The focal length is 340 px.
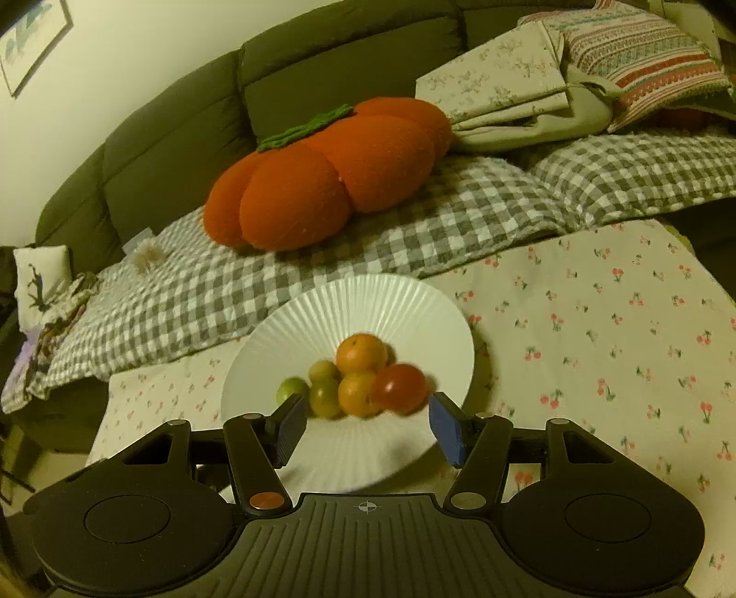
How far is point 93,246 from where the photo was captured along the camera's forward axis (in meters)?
0.855

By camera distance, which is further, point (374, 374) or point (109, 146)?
point (109, 146)

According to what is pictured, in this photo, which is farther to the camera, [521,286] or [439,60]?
[439,60]

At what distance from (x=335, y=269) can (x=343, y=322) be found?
0.075 meters

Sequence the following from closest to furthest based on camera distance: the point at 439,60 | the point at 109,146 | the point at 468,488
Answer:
1. the point at 468,488
2. the point at 439,60
3. the point at 109,146

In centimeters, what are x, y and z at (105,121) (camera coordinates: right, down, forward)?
(-94.2, -70.3, 80.0)

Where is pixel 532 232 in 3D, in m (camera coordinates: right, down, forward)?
(0.159, -0.083, 0.299)

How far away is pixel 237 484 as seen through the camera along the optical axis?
0.062 meters

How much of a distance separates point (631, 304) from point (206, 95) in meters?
0.997

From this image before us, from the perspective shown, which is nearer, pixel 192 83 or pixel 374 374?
pixel 374 374

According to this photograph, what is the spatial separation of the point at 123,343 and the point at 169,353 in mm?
108

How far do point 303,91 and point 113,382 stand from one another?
730mm

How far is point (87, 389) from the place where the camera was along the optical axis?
49.6 centimetres

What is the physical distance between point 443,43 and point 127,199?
968mm

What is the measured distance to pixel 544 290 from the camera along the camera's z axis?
0.284m

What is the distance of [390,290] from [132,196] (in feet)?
3.113

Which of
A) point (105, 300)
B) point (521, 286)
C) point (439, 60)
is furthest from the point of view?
point (105, 300)

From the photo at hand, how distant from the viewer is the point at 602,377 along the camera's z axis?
20.5 cm

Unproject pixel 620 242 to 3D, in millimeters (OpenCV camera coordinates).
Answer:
(250, -75, 269)

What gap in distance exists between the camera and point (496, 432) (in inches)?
3.32

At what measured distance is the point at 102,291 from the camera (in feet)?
2.386

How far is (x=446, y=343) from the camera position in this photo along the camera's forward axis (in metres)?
0.252

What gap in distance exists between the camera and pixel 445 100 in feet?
1.585
